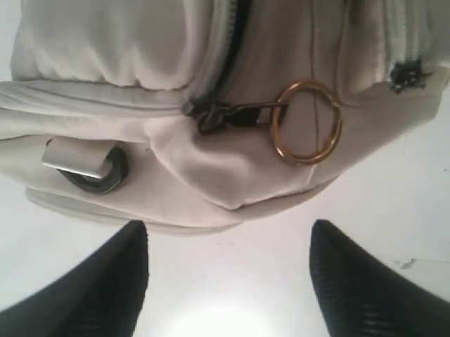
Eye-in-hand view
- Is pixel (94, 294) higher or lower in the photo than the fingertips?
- lower
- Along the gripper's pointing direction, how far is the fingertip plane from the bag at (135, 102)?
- 1.8 cm
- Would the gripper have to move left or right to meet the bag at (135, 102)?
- left
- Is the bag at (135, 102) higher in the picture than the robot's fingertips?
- yes
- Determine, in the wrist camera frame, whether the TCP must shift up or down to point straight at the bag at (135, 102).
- up
